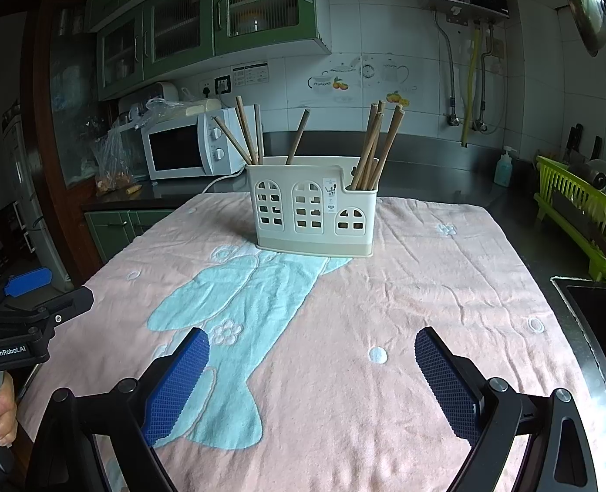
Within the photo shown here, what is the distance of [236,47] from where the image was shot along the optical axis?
70.4cm

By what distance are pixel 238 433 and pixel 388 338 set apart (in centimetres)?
18.3

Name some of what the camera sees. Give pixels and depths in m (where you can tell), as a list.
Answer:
- cream plastic utensil holder (314,208): 0.384 m
- lime-green dish rack (598,217)

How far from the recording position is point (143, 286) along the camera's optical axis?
369mm

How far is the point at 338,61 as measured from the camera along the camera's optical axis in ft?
3.026

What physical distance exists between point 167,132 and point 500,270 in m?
1.113

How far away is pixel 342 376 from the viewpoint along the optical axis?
0.234m

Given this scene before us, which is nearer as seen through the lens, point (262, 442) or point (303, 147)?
point (262, 442)

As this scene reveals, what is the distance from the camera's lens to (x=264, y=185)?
38.9 cm

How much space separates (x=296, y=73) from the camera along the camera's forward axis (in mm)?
988

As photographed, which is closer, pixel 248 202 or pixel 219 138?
pixel 248 202

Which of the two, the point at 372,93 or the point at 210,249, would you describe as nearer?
the point at 210,249

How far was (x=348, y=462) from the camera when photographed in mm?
159

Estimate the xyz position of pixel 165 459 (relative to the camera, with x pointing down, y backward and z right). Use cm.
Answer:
(18.5, -15.4, -12.3)

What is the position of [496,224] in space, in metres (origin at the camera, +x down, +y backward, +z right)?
(-0.052, -0.481, 0.429)

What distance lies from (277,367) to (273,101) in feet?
3.719

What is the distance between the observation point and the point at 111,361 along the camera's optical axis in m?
0.242

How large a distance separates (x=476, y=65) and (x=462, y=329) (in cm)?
110.5
